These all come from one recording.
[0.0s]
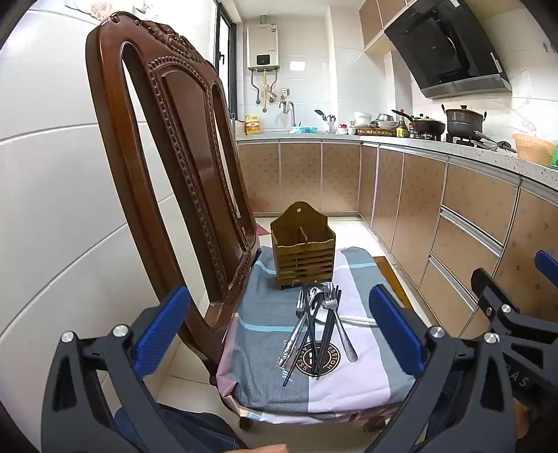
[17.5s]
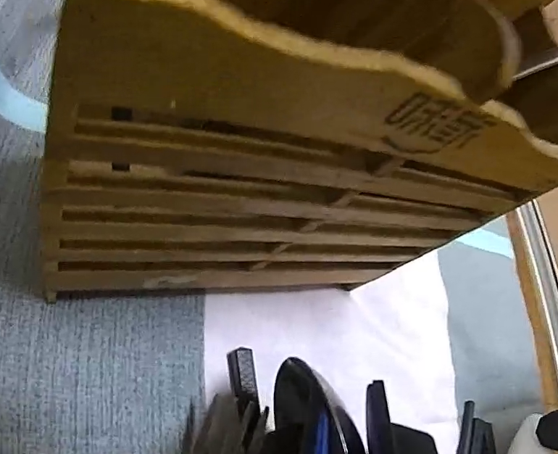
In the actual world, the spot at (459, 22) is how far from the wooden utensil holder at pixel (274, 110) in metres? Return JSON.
{"value_m": 0.042}

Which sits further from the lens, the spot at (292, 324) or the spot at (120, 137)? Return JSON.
{"value": "spot at (292, 324)"}

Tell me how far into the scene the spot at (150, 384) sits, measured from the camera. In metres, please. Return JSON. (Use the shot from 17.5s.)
{"value_m": 0.144}

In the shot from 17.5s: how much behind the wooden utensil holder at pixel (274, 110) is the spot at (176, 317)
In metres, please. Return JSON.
{"value_m": 0.090}

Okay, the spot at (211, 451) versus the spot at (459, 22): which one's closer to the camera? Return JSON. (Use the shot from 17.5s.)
{"value": "spot at (459, 22)"}

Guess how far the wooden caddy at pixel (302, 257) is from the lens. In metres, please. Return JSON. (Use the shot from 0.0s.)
{"value_m": 0.496}

